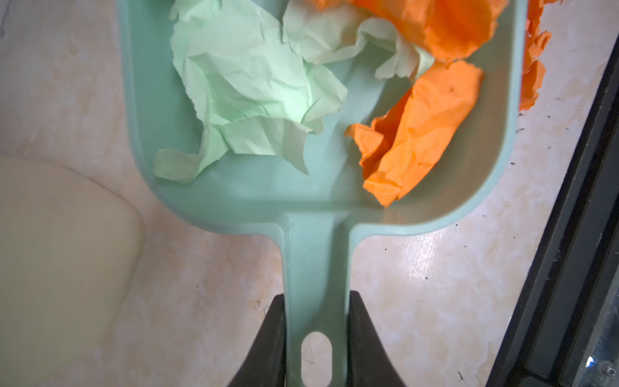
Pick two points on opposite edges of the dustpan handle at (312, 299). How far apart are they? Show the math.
Actual size ≈ 2.2 cm
Edges: (284, 299), (348, 299)
Size in the image = 348 − 284 = 64 px
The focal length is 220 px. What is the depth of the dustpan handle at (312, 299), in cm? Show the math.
Distance = focal length × actual size ÷ size in the image = 220 × 2.2 ÷ 64 = 7.6 cm
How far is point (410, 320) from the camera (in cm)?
22.4
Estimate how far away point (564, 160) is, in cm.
20.9
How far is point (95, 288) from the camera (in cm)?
21.1
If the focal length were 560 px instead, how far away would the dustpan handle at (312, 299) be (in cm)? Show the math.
Distance = focal length × actual size ÷ size in the image = 560 × 2.2 ÷ 64 = 19.2 cm
